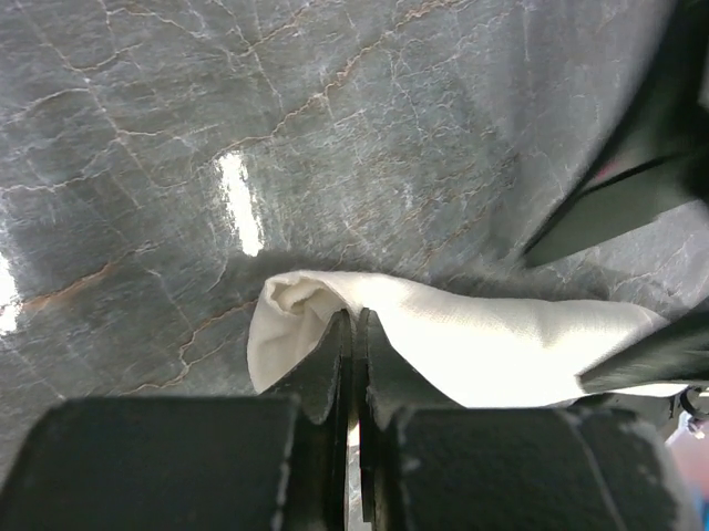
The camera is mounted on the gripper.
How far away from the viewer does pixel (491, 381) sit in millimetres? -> about 188 mm
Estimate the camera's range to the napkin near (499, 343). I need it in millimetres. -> about 192 mm
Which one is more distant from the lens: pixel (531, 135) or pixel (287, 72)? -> pixel (531, 135)
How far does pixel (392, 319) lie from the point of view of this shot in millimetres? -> about 166 mm
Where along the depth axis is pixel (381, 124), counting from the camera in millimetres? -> about 163 mm
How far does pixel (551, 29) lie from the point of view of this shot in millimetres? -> about 202 mm
